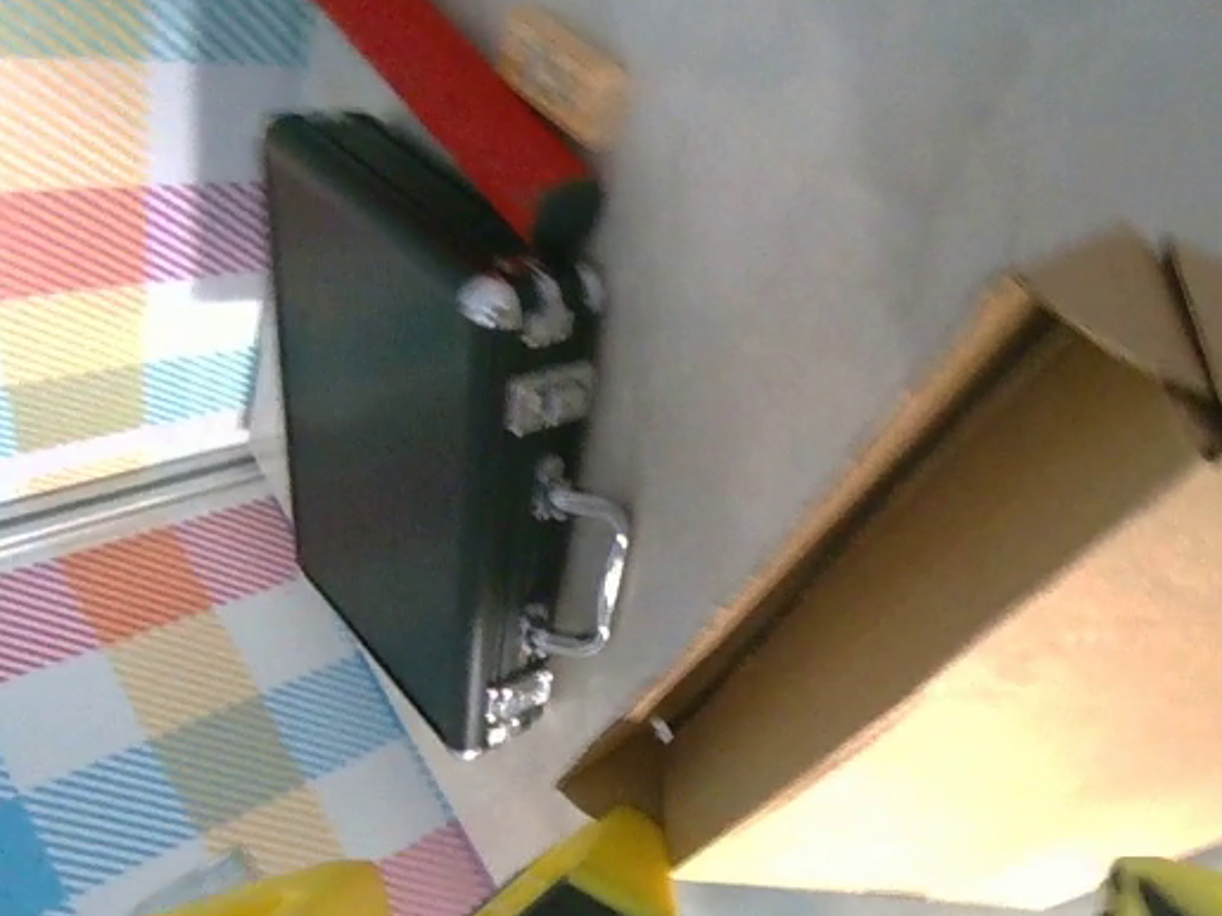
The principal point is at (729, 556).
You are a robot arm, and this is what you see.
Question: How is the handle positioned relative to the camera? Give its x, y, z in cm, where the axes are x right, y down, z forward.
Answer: -7.9, -2.4, 43.3

